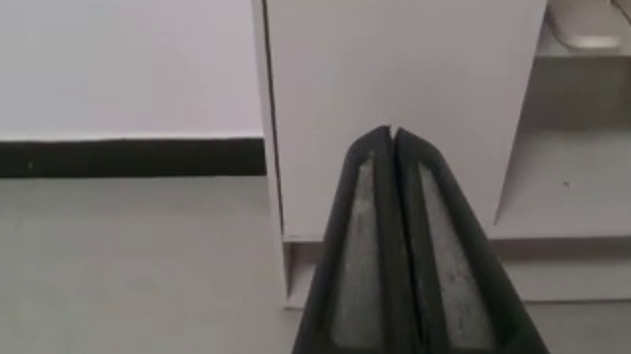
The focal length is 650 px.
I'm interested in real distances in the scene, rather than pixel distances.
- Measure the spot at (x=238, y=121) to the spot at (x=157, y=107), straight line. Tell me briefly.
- Around 12.7 cm.
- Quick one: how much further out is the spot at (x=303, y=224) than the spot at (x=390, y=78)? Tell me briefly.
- 13.7 cm farther.
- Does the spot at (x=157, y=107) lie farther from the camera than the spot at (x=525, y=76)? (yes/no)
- yes
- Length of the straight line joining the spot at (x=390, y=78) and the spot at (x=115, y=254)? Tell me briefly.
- Just about 56.4 cm.
